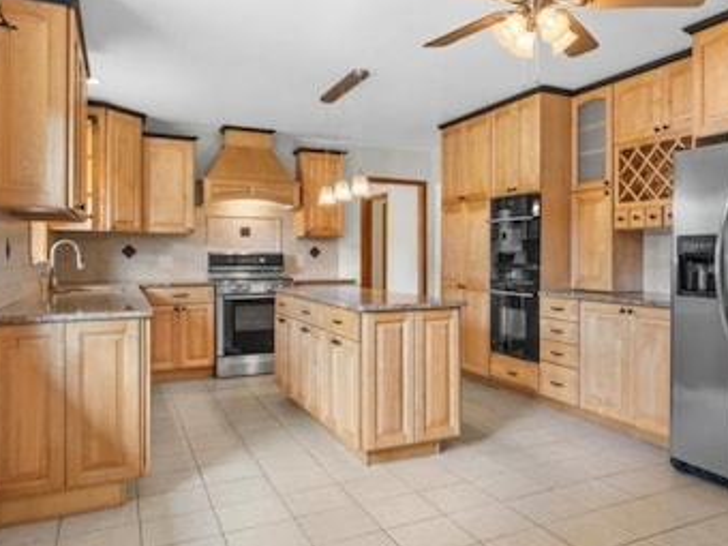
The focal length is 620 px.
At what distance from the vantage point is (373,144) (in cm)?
714

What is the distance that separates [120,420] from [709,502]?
2812mm

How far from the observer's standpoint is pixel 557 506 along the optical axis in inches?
112

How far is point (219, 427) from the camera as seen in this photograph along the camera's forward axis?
443cm

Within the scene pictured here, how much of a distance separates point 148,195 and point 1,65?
3.17 m

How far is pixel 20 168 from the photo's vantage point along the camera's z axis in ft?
9.77

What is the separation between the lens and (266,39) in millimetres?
3817

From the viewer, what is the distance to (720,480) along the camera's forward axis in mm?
2961

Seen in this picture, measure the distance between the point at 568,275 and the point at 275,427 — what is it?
2.47 metres

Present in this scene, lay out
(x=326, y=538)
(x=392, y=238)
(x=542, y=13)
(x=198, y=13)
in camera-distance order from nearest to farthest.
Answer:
(x=542, y=13)
(x=326, y=538)
(x=198, y=13)
(x=392, y=238)

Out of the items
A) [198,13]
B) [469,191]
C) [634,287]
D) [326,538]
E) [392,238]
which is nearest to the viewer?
[326,538]

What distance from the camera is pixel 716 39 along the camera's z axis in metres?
3.05

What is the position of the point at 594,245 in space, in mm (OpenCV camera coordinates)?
(1773, -216, 4513)

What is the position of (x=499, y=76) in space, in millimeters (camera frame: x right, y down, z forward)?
(1017, -1454, 4391)

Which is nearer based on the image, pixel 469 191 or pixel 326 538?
pixel 326 538

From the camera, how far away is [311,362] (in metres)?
4.30

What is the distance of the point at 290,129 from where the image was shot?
663 cm

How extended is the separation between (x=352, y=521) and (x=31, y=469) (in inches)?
55.7

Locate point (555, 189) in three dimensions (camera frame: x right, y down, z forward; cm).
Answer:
(153, -67, 470)

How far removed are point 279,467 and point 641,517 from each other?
1.91 m

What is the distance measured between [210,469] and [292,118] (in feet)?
11.8

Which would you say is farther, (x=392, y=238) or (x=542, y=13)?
(x=392, y=238)

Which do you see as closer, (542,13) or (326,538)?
(542,13)
